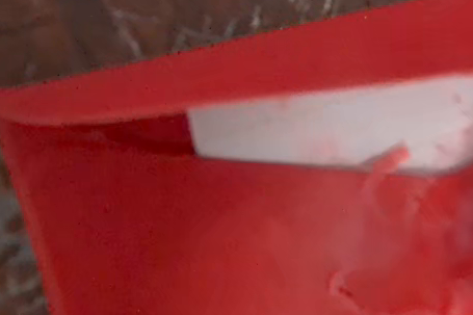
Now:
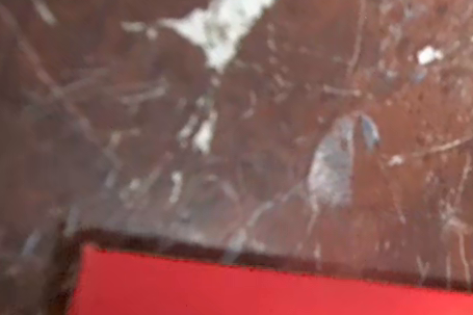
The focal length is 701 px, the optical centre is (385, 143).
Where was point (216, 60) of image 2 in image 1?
out of view
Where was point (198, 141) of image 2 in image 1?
out of view
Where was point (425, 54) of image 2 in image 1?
out of view
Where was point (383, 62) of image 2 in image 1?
out of view
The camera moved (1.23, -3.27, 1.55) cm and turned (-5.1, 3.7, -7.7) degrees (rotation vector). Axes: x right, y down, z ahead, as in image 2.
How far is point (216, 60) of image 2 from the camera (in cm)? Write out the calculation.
Match in image 1: out of view, so can't triangulate
Depth by eye ≈ 7.7 cm
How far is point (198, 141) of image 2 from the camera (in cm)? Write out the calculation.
Match in image 1: out of view, so can't triangulate
Depth by eye ≈ 7.7 cm
